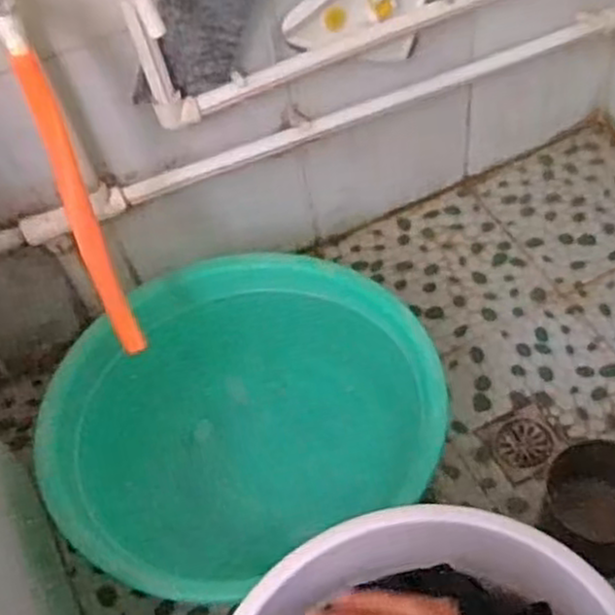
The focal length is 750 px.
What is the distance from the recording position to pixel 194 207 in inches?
45.45

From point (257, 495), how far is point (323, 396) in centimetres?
15.0

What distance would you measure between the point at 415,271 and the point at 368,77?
1.003ft

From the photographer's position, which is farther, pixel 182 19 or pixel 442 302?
pixel 442 302

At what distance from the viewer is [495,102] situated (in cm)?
126.4

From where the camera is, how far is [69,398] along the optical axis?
94.0 cm

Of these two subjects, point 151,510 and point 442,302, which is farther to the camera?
point 442,302

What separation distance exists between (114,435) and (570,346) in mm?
670

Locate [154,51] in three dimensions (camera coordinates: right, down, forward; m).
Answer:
(-0.165, -0.281, 0.933)

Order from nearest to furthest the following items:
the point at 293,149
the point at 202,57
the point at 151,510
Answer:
the point at 151,510 → the point at 202,57 → the point at 293,149

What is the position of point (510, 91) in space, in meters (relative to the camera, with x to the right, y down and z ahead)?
(0.337, -0.346, 1.265)

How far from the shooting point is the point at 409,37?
109.2 cm

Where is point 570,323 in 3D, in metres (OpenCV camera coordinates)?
(0.414, 0.025, 1.144)

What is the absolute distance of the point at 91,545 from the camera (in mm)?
836

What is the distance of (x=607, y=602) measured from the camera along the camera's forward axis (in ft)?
1.705

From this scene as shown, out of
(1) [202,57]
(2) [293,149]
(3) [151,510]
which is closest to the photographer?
(3) [151,510]

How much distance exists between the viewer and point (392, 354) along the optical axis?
0.945m

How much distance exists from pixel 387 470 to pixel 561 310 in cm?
46.3

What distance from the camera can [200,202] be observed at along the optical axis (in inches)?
45.34

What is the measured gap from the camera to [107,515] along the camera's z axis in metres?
0.870

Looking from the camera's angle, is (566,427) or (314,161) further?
(314,161)

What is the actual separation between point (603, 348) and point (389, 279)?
365 mm

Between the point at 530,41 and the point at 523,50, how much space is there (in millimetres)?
17
